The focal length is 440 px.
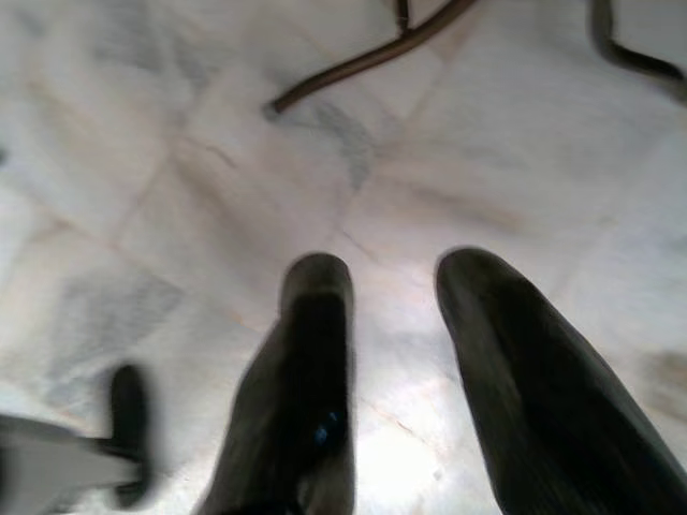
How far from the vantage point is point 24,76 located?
826 mm

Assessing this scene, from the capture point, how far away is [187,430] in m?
0.647

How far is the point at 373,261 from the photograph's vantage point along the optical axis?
642mm

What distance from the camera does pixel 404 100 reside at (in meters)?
0.644

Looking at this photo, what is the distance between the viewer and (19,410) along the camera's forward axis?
25.84 inches

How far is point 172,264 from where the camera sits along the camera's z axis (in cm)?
65.4

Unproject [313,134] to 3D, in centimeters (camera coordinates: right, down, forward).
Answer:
(-4.6, -18.3, 65.1)

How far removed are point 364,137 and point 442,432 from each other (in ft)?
1.486

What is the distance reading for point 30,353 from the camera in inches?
26.08

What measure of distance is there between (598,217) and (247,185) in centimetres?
52.2

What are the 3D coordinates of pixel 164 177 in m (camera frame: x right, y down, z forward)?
(-0.279, -0.122, 0.665)

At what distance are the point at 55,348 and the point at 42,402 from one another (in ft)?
0.280

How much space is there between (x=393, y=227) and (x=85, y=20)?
2.412 ft

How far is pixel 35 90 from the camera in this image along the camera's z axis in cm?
81.0

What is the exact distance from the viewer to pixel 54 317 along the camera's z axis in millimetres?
663

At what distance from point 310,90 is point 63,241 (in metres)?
0.451

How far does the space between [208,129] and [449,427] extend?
57.9 cm

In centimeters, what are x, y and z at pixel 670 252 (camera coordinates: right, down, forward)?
(47.3, -0.5, 62.2)
